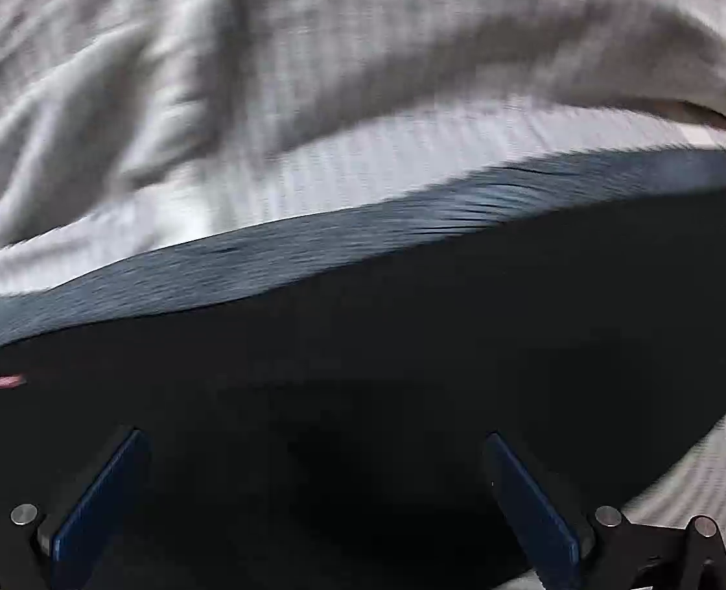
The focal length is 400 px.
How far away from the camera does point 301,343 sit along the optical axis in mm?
180

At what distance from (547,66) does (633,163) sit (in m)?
0.10

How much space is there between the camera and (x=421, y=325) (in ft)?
0.59

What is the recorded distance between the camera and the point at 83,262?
8.64 inches

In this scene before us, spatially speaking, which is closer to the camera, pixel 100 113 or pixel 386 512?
pixel 386 512

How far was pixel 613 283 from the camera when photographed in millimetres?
183

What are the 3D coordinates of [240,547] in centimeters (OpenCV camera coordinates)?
(-5.2, 11.3, 14.8)

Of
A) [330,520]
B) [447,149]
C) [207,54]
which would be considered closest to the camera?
[330,520]

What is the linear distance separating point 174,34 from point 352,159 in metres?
0.14

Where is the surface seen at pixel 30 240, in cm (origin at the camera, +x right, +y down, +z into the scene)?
(-24.0, -4.4, 21.6)

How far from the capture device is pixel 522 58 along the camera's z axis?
0.749 ft

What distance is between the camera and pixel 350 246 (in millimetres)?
196

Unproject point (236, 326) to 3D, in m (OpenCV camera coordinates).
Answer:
(-0.060, 0.015, 0.184)

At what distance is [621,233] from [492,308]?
3.78 inches

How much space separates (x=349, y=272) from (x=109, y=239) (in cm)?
16.6

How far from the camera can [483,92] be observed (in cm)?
26.1

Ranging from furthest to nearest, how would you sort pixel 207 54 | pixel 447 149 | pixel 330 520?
1. pixel 447 149
2. pixel 207 54
3. pixel 330 520

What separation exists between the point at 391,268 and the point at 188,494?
0.469ft

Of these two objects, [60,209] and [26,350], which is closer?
[26,350]

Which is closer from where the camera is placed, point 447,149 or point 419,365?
point 419,365

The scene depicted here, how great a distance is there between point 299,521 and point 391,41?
0.26 metres

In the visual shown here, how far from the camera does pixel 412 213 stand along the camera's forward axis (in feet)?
0.64

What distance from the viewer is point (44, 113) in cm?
17.2
